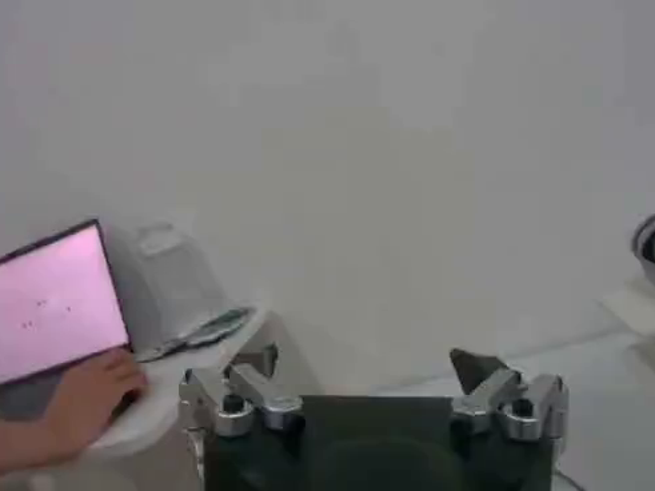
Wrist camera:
proximity winner the spot at pixel [291, 216] vs the spot at pixel [170, 388]: the spot at pixel [170, 388]
the spot at pixel [487, 108] depth from viewpoint: 617 mm
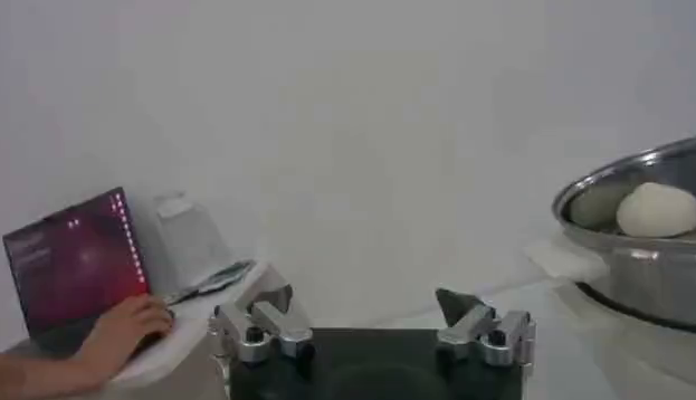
the spot at pixel [644, 67] depth from viewpoint: 582 mm
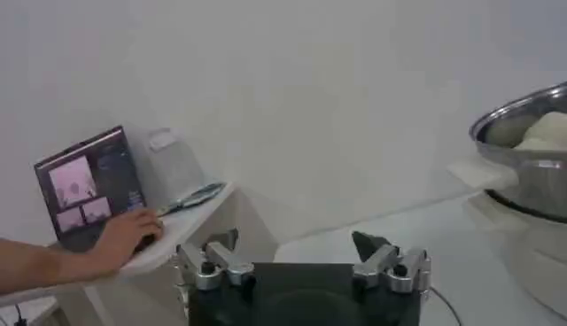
the spot at pixel [116, 58] depth from viewpoint: 756 mm
